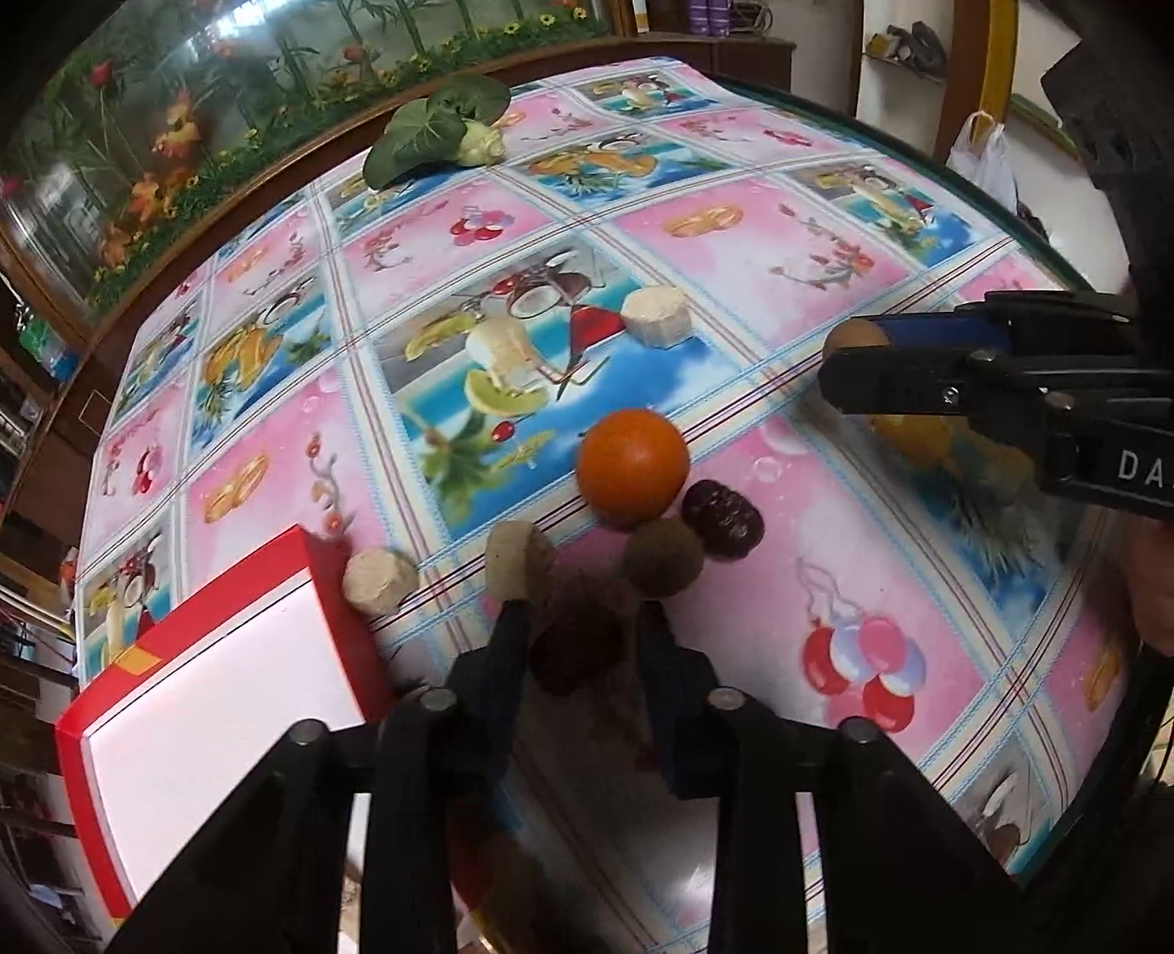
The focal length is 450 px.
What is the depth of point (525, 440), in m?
0.16
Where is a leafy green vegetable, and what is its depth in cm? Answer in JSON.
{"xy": [434, 133], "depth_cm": 26.5}
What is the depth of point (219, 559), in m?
0.17
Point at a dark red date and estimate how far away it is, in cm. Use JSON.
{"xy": [577, 650], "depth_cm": 12.2}
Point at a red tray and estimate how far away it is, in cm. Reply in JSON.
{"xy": [221, 613], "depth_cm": 13.0}
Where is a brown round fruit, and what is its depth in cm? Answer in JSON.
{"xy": [662, 556], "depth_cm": 11.8}
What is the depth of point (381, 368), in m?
0.20
